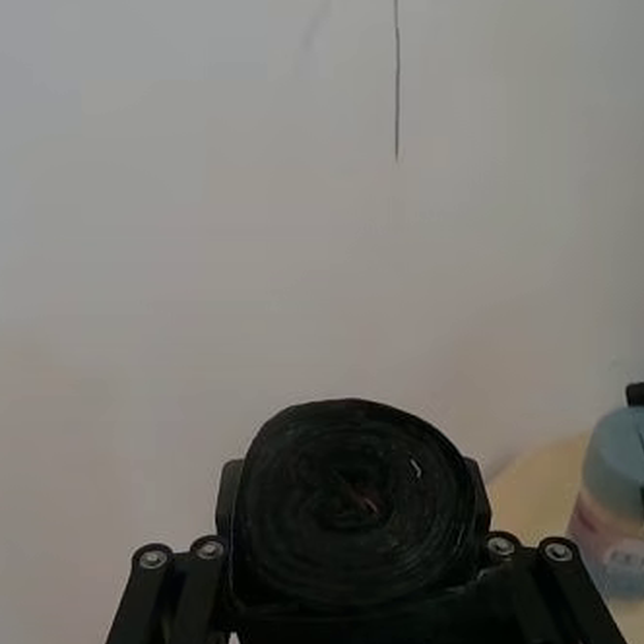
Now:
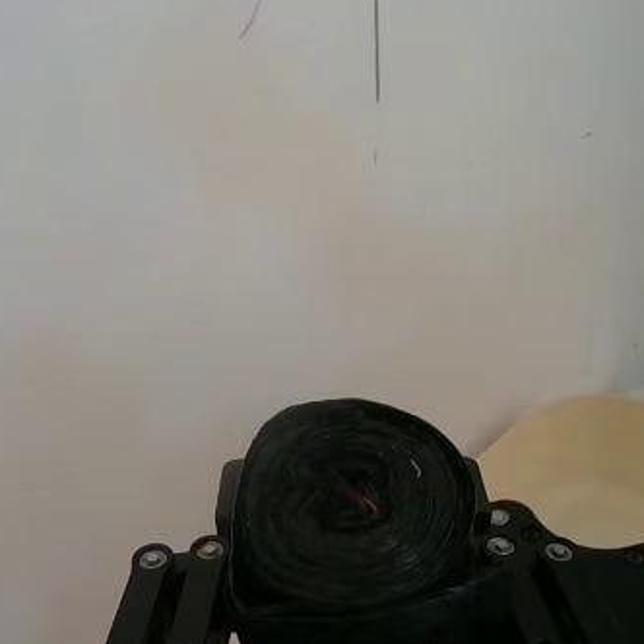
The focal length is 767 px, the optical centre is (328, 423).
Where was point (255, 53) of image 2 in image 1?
[289, 116]
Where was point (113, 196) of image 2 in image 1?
[159, 245]
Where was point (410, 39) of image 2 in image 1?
[428, 103]
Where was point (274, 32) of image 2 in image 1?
[307, 97]
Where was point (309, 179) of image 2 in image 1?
[333, 229]
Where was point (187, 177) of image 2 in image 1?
[224, 227]
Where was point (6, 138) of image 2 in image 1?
[69, 193]
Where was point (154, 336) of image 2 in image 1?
[189, 372]
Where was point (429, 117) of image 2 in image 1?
[443, 173]
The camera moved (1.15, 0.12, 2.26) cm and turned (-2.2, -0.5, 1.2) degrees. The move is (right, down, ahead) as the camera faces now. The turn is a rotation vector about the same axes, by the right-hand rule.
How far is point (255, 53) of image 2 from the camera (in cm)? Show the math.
Match in image 1: (289, 116)
Lens distortion: small
With the camera's turn undone = (289, 116) rotated by (2.2, 0.5, -1.2) degrees = (288, 82)
Parallax in x = 288 - 255 = 33 px
Pixels from centre = 288 - 328 = -40 px
Depth = (focal length * move right - pixels from centre * move ahead) / parallax = (767 * 1.15 - (-40) * 2.26) / 33 = (882.05 - (-90.4)) / 33 = 972.45 / 33 = 29.5 cm
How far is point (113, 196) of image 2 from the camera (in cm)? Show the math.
Match in image 1: (159, 245)
Lens distortion: small
With the camera's turn undone = (159, 245) rotated by (2.2, 0.5, -1.2) degrees = (160, 218)
Parallax in x = 160 - 113 = 47 px
Pixels from centre = 160 - 328 = -168 px
Depth = (focal length * move right - pixels from centre * move ahead) / parallax = (767 * 1.15 - (-168) * 2.26) / 47 = (882.05 - (-379.68)) / 47 = 1261.73 / 47 = 26.8 cm
